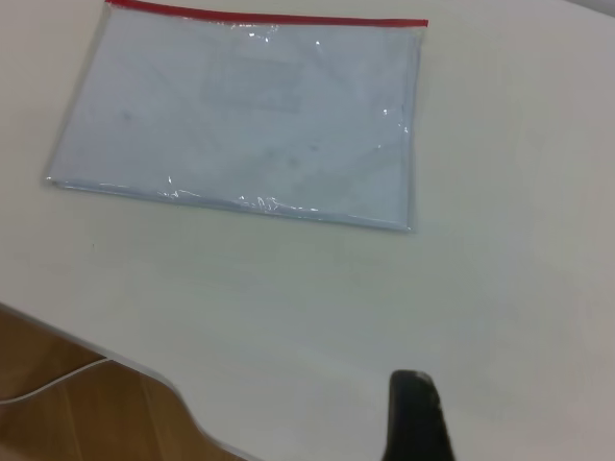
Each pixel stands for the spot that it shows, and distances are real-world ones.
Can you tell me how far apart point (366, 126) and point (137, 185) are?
0.703 feet

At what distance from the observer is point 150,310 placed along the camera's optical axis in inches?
19.10

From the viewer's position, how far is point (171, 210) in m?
0.533

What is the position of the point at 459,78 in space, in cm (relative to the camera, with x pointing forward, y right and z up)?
(63.1, 14.9, 14.9)

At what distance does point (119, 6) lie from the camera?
2.134 feet

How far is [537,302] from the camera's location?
0.513 meters

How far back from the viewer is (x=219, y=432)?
441 mm

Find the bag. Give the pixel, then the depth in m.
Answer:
[249,115], 0.590 m

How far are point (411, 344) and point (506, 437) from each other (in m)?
0.092

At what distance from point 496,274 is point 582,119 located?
7.92 inches

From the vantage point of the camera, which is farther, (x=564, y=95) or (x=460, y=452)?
(x=564, y=95)

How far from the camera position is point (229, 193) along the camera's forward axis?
545 mm

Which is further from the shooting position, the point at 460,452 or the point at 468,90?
the point at 468,90

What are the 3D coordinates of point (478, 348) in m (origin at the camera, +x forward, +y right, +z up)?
(0.489, 0.131, -0.091)

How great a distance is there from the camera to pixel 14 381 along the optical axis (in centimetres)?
117.1

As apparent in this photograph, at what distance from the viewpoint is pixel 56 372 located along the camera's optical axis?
1.182 m

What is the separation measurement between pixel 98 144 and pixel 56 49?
12.5 centimetres
